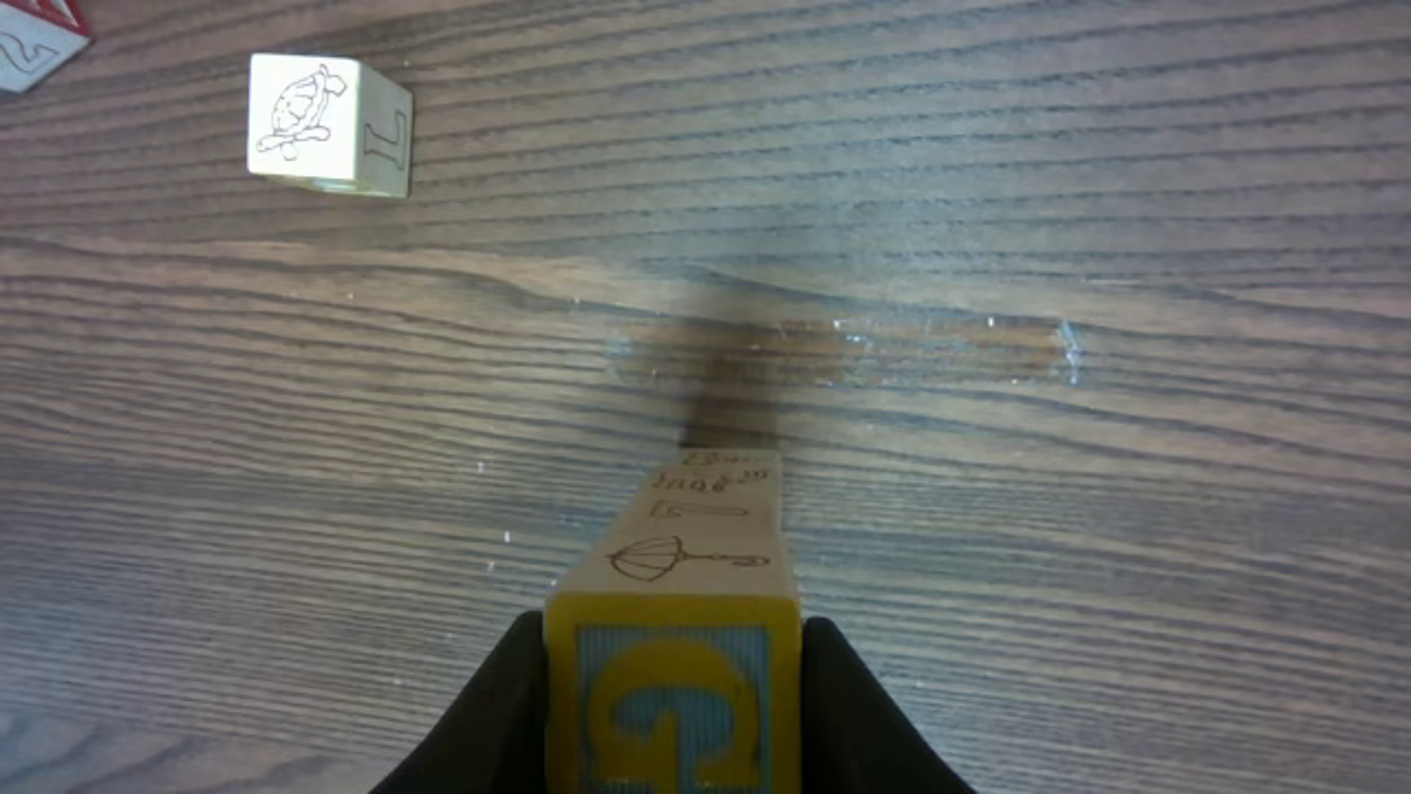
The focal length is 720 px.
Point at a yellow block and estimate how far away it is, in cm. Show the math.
Position in the image: (673, 636)
Edge pixels: (547, 621), (799, 621)
Apparent size = 799 - 547 = 252 px
Actual size ≈ 2.9 cm
Depth = focal length × actual size / apparent size = 720 × 2.9 / 252 = 8.3 cm
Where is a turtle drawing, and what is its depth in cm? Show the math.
Position in the image: (300, 106)
Edge pixels: (284, 160), (326, 67)
Apparent size = √((326 - 284)² + (160 - 67)²) = 102 px
Actual size ≈ 2.6 cm
Depth = focal length × actual size / apparent size = 720 × 2.6 / 102 = 18.4 cm
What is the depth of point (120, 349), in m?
0.227
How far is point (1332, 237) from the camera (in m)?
0.184
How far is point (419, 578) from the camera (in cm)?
22.2
